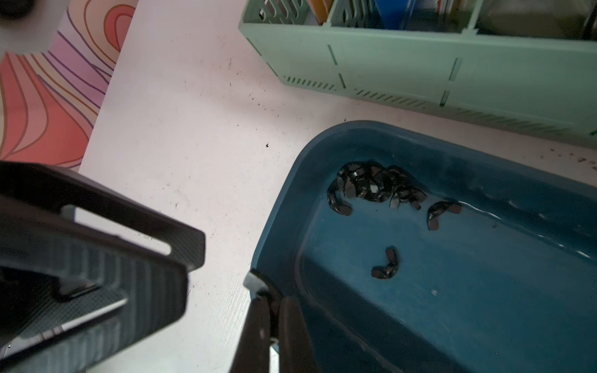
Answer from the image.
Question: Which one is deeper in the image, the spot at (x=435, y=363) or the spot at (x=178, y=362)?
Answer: The spot at (x=178, y=362)

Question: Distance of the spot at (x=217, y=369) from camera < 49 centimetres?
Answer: Yes

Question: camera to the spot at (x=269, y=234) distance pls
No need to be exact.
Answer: 18 centimetres

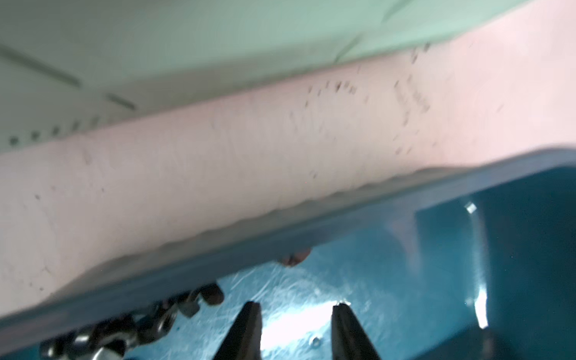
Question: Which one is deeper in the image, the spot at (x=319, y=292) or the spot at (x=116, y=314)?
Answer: The spot at (x=319, y=292)

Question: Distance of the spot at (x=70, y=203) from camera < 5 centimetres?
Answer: No

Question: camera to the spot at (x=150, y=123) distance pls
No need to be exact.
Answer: 11 centimetres

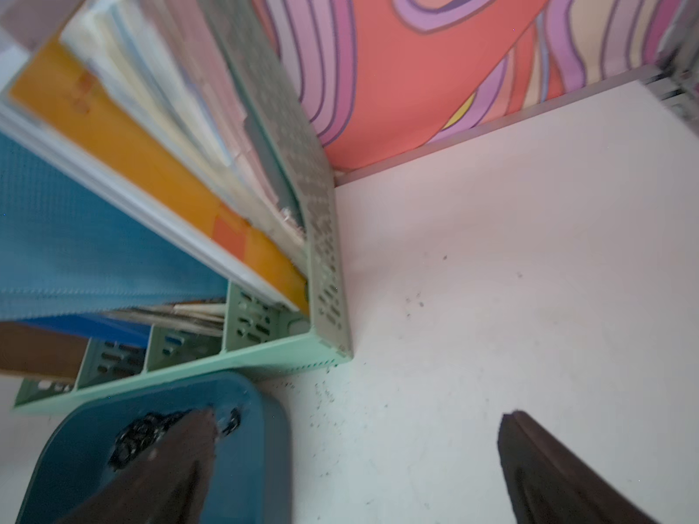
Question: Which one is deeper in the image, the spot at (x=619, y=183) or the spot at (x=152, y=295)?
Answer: The spot at (x=619, y=183)

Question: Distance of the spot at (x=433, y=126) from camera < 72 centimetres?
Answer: Yes

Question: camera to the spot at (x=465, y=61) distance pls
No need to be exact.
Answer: 34 centimetres

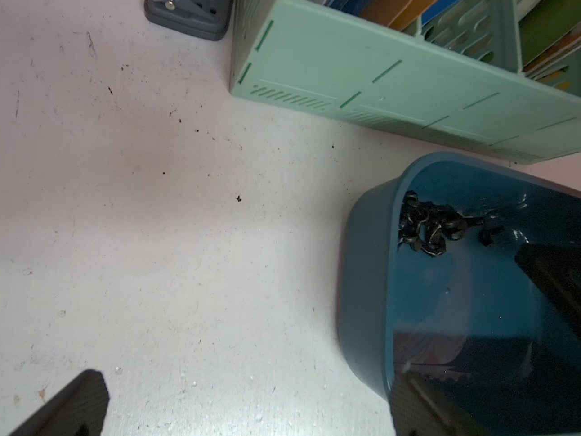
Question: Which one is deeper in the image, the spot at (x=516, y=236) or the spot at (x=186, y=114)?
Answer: The spot at (x=516, y=236)

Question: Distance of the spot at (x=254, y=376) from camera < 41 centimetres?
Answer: Yes

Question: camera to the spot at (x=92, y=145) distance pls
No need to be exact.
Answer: 17 centimetres

